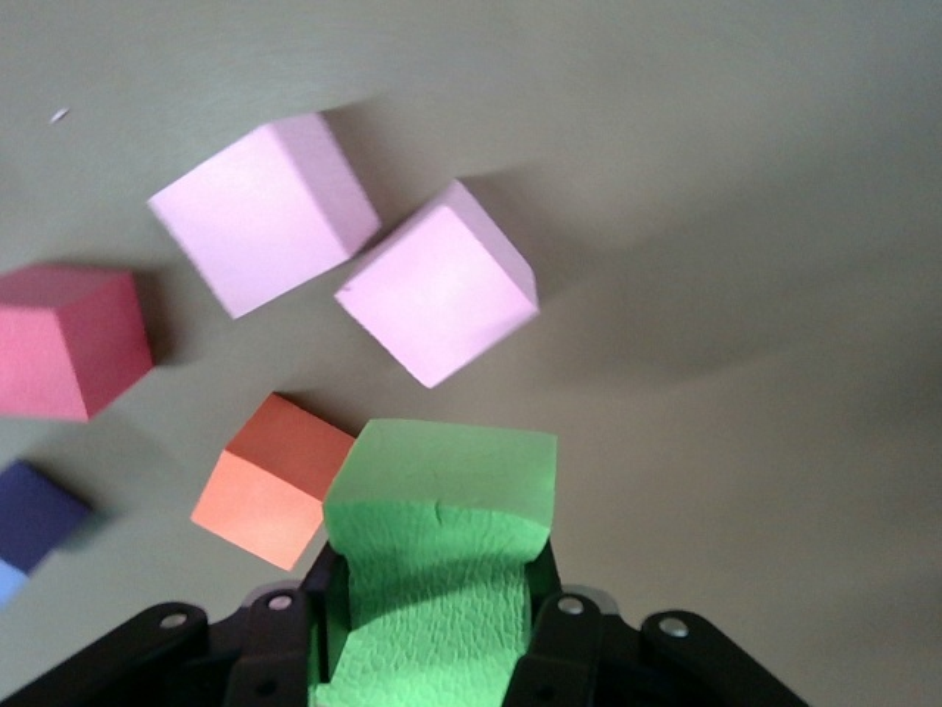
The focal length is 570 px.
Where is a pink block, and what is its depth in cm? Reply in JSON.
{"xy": [273, 212], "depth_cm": 22.8}
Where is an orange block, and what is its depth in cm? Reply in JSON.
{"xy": [275, 470], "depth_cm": 29.7}
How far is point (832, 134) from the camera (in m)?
0.256
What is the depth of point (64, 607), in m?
0.443
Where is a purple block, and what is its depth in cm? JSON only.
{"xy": [40, 511], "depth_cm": 36.9}
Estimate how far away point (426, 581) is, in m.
0.141
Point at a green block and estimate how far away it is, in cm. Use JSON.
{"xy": [439, 508], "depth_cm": 13.8}
